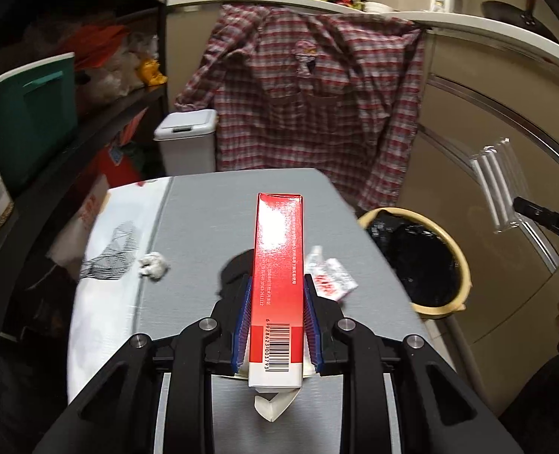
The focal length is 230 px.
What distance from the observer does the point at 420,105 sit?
1.757 feet

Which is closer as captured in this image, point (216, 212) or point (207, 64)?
point (216, 212)

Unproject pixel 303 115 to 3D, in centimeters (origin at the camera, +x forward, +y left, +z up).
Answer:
(82.3, -9.4, 43.6)

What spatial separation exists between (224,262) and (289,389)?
240 mm

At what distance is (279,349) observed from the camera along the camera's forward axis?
9.4cm

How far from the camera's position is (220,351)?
0.221ft

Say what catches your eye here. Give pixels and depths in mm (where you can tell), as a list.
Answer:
- crumpled tissue (153, 266): 270 mm
- small tube (493, 188)
- white lidded bin (186, 140): 625 mm
- plaid shirt (315, 103): 751 mm
- grey table (203, 219): 372 mm

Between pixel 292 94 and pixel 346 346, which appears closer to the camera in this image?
pixel 346 346

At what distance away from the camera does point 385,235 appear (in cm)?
37.7

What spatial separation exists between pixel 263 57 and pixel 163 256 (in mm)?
765

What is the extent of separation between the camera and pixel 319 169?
978mm

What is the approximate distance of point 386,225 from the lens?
0.386 metres

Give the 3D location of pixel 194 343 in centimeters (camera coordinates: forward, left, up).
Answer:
(6.6, 2.8, -3.9)

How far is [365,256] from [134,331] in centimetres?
34.3

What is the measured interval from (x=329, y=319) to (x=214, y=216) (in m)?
0.328

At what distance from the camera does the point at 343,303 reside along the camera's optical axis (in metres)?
0.280

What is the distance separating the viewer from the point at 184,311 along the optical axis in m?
0.251

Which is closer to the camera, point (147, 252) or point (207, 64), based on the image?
point (147, 252)
